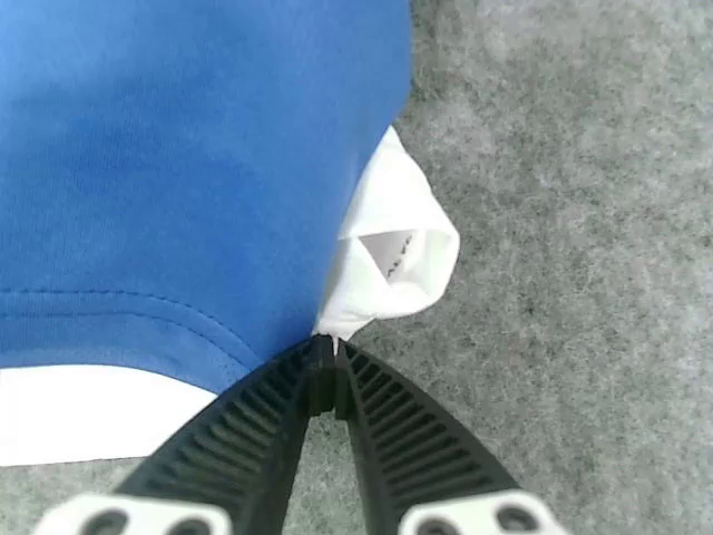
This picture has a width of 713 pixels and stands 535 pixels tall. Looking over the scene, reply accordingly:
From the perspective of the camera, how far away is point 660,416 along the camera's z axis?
135 mm

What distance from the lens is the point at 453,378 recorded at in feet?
0.44

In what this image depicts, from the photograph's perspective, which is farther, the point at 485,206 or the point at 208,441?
the point at 485,206

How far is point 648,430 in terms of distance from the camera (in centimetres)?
13.4

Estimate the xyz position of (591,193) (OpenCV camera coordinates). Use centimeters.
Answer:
(6.3, -2.1, 14.1)

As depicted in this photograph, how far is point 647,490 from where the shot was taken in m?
0.13

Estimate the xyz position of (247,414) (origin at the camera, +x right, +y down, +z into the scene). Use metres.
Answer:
(-0.022, 0.027, 0.094)

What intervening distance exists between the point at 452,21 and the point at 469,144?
36mm

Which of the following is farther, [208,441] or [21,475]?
[21,475]

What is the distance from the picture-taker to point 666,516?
0.13 meters

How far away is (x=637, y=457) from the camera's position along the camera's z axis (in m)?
0.13

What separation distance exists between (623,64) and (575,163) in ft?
0.11

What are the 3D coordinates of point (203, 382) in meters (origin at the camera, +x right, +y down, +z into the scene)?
(-0.041, 0.029, 0.126)

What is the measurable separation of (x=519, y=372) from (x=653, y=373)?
0.04 m

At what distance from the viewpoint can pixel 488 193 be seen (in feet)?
0.46

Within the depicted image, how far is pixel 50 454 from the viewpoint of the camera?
130 mm

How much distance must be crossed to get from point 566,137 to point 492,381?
0.234 ft

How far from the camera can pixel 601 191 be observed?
0.463 ft

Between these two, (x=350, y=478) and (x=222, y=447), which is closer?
(x=222, y=447)

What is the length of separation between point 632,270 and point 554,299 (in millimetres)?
23

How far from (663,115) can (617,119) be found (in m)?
0.01
